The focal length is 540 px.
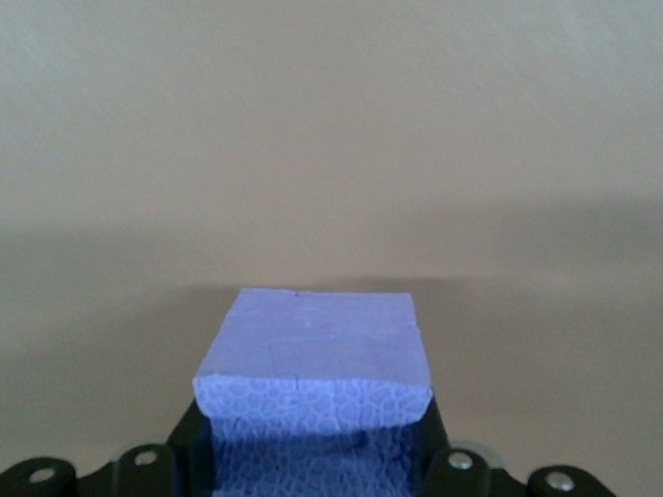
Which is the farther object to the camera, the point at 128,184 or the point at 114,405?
the point at 114,405

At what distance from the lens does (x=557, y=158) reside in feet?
0.806

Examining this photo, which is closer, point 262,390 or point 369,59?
point 262,390

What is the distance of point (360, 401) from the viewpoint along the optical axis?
137mm

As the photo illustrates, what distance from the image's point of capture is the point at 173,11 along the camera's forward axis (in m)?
0.228

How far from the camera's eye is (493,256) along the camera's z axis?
25.6 centimetres

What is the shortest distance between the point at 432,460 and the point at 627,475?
0.225m

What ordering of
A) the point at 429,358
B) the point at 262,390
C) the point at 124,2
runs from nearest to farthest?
the point at 262,390 < the point at 124,2 < the point at 429,358

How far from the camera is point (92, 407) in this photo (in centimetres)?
27.1

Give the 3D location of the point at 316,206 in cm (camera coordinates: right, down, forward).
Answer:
(-0.7, -1.9, 25.0)

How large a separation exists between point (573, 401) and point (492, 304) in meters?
0.069

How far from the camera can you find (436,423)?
5.37 inches

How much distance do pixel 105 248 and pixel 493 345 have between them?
0.191m

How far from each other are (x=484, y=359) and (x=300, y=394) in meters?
0.157

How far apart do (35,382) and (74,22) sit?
16.9 cm

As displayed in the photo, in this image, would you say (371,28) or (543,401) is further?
(543,401)

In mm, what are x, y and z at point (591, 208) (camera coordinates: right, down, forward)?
(124, -19, 251)

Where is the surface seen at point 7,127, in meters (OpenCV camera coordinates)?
(-0.142, -0.053, 0.238)

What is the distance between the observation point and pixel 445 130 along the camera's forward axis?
0.796ft

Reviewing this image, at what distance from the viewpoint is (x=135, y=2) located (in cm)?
22.7

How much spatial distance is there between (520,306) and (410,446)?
14.4 centimetres

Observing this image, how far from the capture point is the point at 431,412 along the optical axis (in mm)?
141

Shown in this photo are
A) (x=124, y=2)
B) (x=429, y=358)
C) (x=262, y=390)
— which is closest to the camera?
(x=262, y=390)
